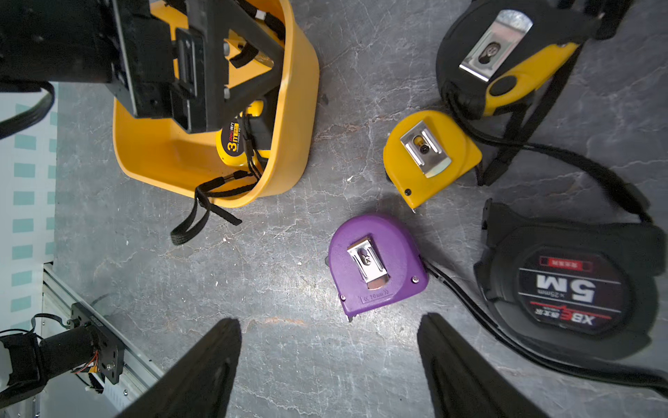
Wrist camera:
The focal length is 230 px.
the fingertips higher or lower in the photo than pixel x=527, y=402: higher
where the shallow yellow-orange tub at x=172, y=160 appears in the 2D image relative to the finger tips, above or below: above
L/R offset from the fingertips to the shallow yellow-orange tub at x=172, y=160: 9 inches to the left
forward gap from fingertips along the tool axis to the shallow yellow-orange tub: 10 inches
